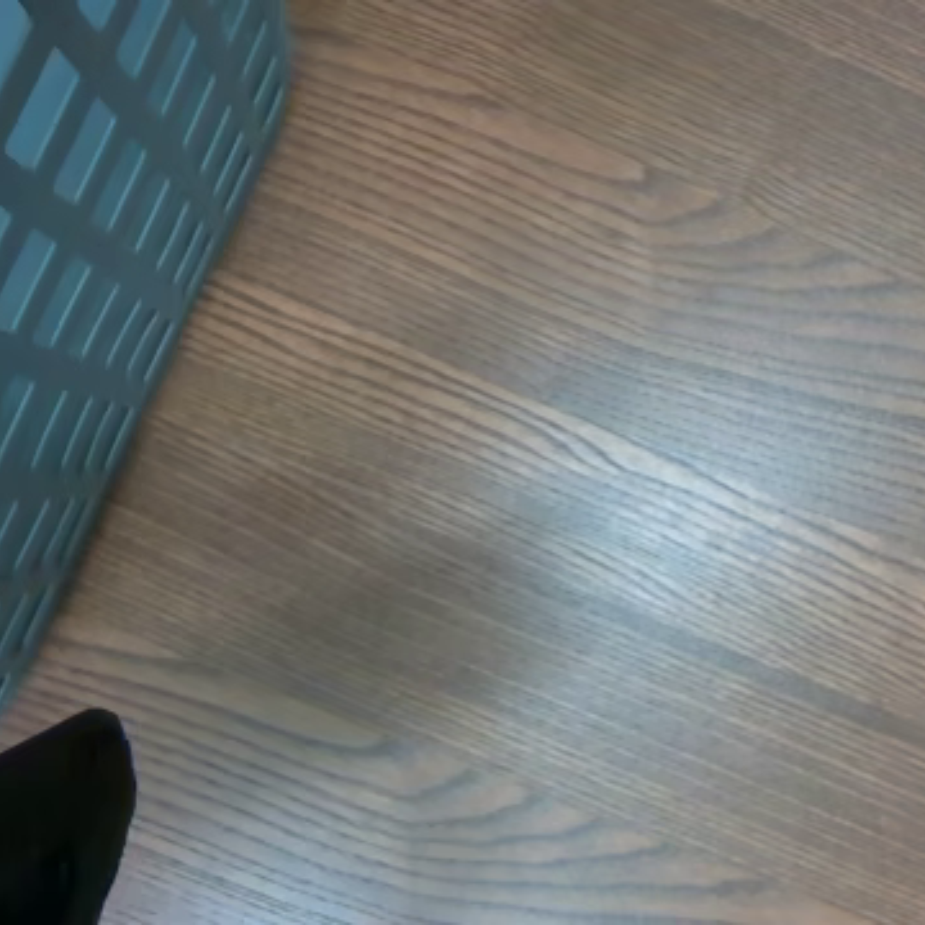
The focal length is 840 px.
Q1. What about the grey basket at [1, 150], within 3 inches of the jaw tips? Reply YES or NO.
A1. NO.

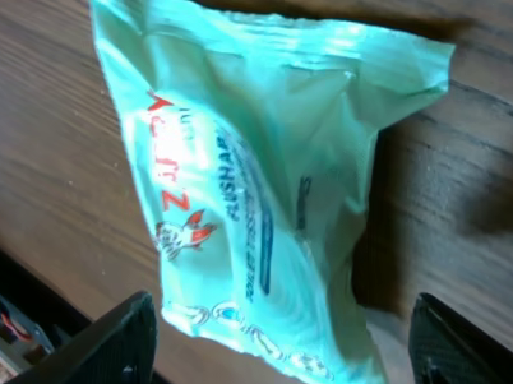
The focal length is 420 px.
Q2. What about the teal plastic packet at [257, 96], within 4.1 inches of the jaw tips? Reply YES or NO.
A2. YES.

